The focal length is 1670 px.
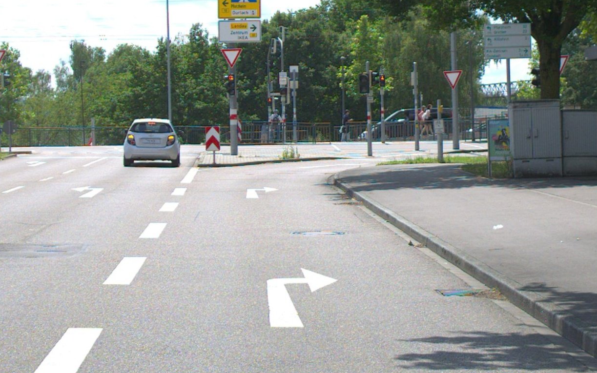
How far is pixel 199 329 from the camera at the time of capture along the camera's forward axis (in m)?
12.1

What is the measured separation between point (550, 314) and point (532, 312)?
680 millimetres

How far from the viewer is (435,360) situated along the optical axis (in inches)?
427

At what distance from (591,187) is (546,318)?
17051 mm

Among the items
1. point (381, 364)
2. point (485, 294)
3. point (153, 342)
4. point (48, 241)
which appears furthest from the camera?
point (48, 241)

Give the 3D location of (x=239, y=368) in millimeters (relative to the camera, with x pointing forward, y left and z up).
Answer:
(10377, 364, -1119)

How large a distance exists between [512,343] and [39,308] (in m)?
3.95

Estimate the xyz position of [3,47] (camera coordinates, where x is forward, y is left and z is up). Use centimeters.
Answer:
(6485, 1149, 540)

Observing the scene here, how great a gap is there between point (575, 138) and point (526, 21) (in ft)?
34.2

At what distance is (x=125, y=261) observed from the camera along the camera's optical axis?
17.8 meters

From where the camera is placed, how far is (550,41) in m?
39.5

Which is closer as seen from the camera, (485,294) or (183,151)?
(485,294)

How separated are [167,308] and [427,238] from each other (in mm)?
8529

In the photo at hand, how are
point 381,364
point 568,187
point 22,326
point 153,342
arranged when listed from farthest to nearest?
1. point 568,187
2. point 22,326
3. point 153,342
4. point 381,364

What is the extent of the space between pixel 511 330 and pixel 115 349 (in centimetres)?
292

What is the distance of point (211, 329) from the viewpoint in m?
12.1

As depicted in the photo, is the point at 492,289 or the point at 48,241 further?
the point at 48,241

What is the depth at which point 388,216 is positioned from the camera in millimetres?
26091

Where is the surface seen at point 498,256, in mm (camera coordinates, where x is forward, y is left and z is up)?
(17405, -2077, -718)

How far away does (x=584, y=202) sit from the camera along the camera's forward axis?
84.6ft

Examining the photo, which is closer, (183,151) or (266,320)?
(266,320)

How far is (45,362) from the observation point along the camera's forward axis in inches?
412

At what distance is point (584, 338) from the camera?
11.6 m
